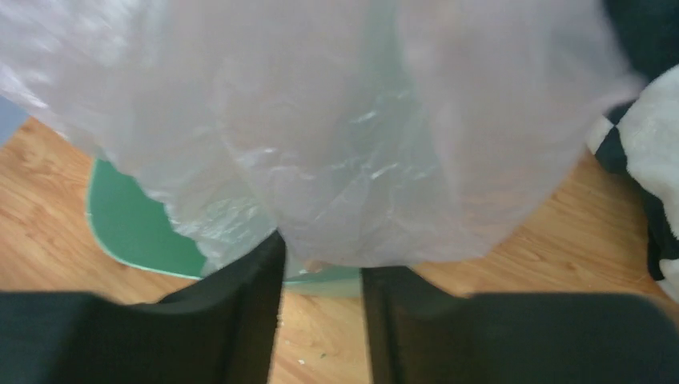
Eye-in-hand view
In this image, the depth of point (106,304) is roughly 3.8 cm.
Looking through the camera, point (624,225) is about 38.3 cm away.
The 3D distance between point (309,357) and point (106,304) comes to 38.6 cm.
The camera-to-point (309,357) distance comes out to 38.2 cm.
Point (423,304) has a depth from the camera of 6.9 cm.
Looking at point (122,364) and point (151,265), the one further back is point (151,265).
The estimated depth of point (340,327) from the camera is 38.9 cm.
